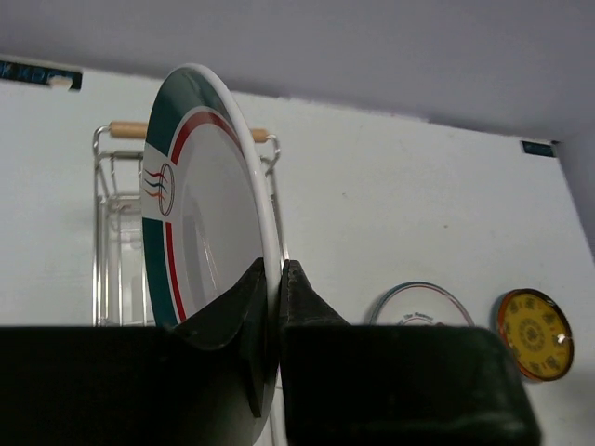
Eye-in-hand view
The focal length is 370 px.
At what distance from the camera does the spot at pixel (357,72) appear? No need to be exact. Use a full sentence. The camera is separated from the spot at pixel (357,72) by 59 cm.
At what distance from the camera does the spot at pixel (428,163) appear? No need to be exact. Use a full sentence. The camera is separated from the spot at pixel (428,163) by 68 cm.
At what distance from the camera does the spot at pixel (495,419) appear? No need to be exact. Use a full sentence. The camera is separated from the spot at pixel (495,419) by 3 cm.
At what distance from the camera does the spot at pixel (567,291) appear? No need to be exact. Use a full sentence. The camera is separated from the spot at pixel (567,291) by 71 cm.
